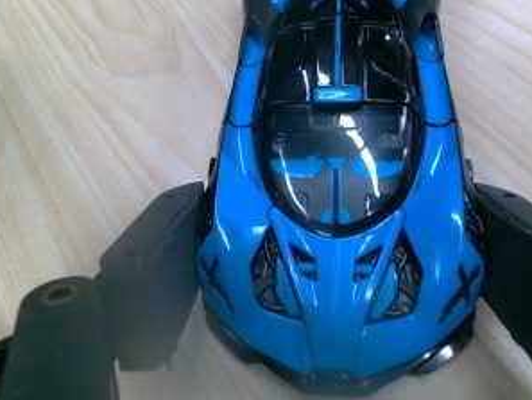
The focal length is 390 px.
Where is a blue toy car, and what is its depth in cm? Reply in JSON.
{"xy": [339, 262], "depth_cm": 7.4}
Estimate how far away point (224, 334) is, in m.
0.081
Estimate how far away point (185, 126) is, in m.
0.139
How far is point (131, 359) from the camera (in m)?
0.067
